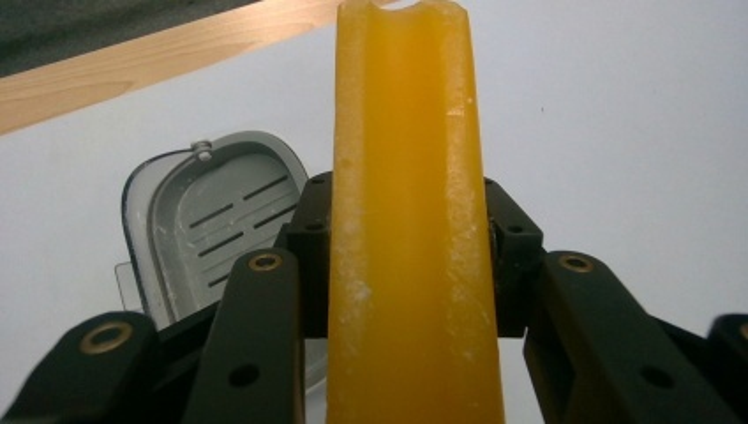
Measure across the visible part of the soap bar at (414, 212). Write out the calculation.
Real span: about 3.2 cm
Opposite edges: (332, 212), (486, 212)
Apparent span = 486 - 332 = 154 px
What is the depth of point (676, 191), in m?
0.253
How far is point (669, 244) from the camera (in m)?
0.239
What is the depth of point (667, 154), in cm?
26.3
